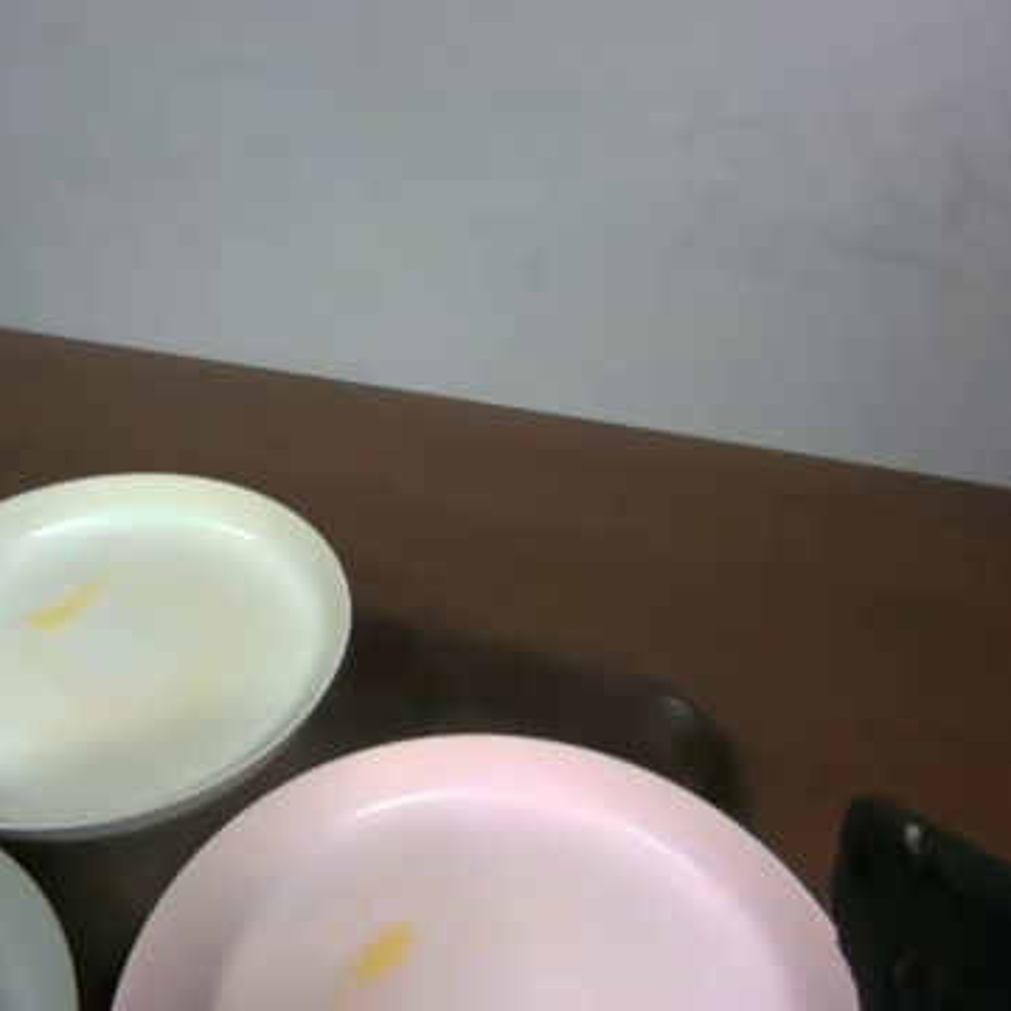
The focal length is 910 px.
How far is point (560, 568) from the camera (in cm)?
46.1
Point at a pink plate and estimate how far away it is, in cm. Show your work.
Location: (473, 871)
Edges: (183, 873), (784, 873)
Size in pixels = 784 - 183 = 601 px
Actual size ≈ 17.2 cm
Distance from the camera = focal length * actual size / size in pixels = 910 * 17.2 / 601 = 26.0 cm
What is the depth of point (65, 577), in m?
0.394
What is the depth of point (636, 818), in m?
0.288
